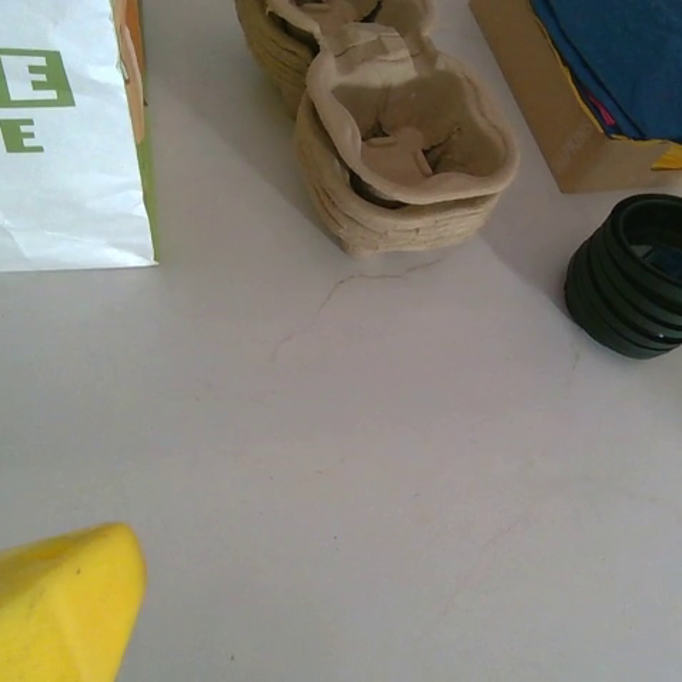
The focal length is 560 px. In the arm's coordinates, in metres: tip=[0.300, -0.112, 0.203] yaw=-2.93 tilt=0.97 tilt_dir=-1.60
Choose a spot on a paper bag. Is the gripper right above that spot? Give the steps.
Paper bag: at (47, 174)
Spot straight below the gripper: (285, 602)
Gap right in the image ≈ -0.116 m
Gap up in the image ≈ 0.146 m
Image right, in the arm's axes = (cos(yaw), sin(yaw)) = (cos(-2.93), sin(-2.93)) = (-0.978, -0.210)
Image up, in the arm's axes = (-sin(yaw), cos(yaw)) = (0.210, -0.978)
Move = gap right * image right + gap up * image up = -0.116 * (-0.978, -0.210) + 0.146 * (0.210, -0.978) = (0.144, -0.118) m
Goal = tip + move = (0.300, -0.112) + (0.144, -0.118) = (0.444, -0.230) m
Distance to move = sqrt(0.144^2 + (-0.118)^2) = 0.186 m
Lined up (within 0.02 m)? 0.186 >= 0.02, so no
